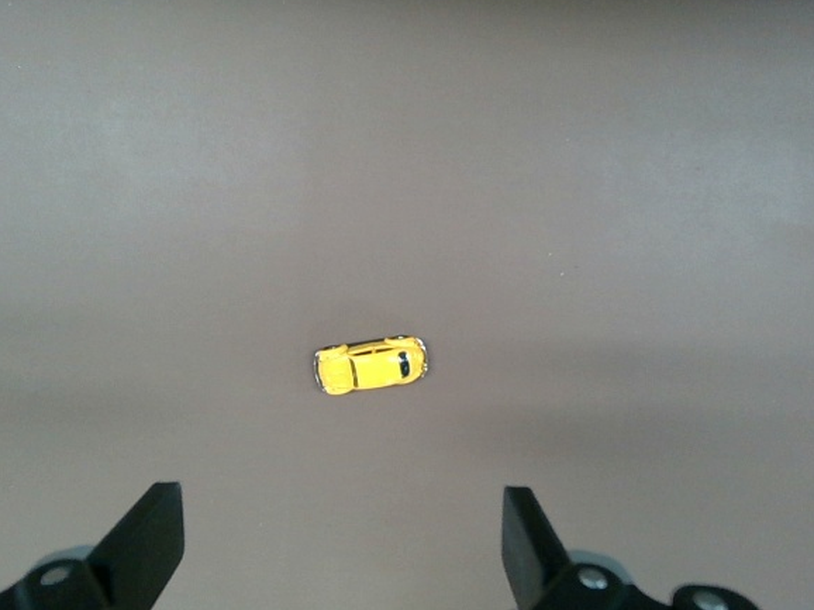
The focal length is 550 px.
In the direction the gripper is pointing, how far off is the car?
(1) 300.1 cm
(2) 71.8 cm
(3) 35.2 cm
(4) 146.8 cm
3
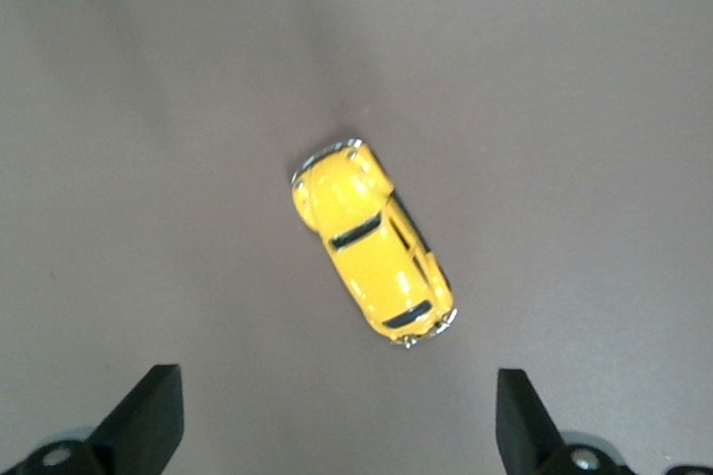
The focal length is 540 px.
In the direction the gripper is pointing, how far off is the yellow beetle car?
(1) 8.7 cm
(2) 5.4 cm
1
